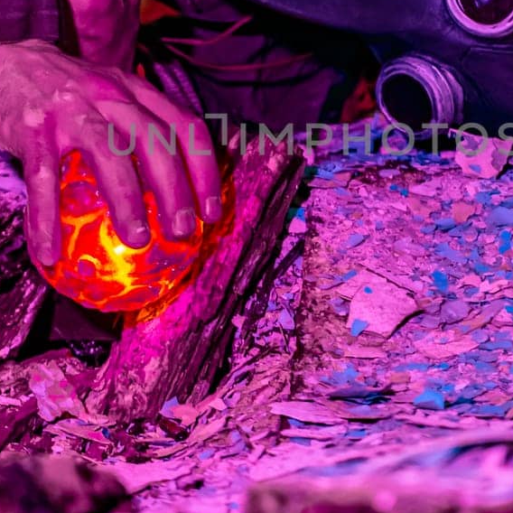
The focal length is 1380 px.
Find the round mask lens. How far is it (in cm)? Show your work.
Location: (418, 93)
Opposite edges: (377, 80), (461, 107)
Size in pixels = sqrt((461 - 377)**2 + (107 - 80)**2) = 88 px
Real size ~ 6.3 cm
Distance = focal length * real size / size in pixels = 1380 * 6.3 / 88 = 98.8 cm
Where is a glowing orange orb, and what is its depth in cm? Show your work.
Location: (109, 255)
Opposite edges: (60, 206), (172, 298)
Size in pixels = sqrt((172 - 60)**2 + (298 - 206)**2) = 145 px
Real size ~ 8.1 cm
Distance = focal length * real size / size in pixels = 1380 * 8.1 / 145 = 77.1 cm
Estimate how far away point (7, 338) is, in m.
0.88
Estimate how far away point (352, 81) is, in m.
1.13
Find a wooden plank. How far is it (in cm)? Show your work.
Location: (203, 301)
Opposite edges: (125, 420), (295, 153)
Size in pixels = sqrt((295 - 125)**2 + (420 - 153)**2) = 317 px
Real size ~ 19.1 cm
Distance = focal length * real size / size in pixels = 1380 * 19.1 / 317 = 83.1 cm
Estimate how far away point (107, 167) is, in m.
0.73
